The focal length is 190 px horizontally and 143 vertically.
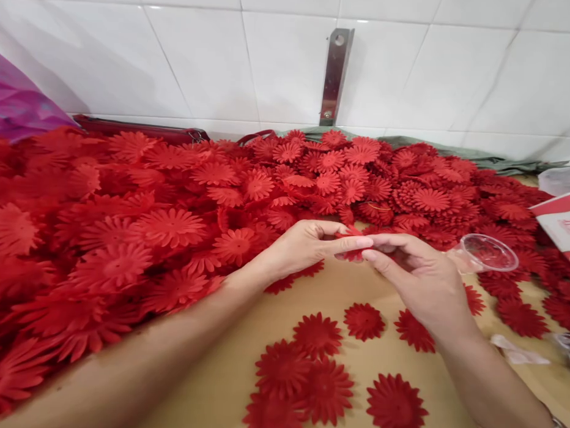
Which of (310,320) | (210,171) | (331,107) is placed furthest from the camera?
(331,107)

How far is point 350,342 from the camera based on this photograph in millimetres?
218

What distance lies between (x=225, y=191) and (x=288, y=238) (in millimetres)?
141

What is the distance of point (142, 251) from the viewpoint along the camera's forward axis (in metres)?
0.215

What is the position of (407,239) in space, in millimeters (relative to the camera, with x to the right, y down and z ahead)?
(130, 36, 186)

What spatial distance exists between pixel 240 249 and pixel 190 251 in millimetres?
58

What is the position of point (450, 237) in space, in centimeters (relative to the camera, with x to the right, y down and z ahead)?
(27.5, 5.2, 28.2)

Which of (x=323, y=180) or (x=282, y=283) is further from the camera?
(x=323, y=180)

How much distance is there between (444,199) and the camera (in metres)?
0.298

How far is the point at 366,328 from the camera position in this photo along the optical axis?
21.6 centimetres

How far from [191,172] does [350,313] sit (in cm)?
33.5

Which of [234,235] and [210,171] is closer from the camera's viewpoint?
[234,235]

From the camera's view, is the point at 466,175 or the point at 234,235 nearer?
the point at 234,235

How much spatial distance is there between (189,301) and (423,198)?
1.241 ft

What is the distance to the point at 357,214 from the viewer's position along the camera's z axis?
1.132 ft

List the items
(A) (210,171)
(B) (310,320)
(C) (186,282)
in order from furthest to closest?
(A) (210,171), (B) (310,320), (C) (186,282)

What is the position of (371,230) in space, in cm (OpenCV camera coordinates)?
(16.1, 4.0, 33.4)

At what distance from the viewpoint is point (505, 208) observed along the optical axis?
292 mm

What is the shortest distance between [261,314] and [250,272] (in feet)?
0.318

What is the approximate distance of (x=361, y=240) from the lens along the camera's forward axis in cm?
19.3

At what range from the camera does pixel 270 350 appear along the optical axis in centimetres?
21.7

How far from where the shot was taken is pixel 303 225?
8.83 inches

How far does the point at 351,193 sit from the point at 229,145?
322mm
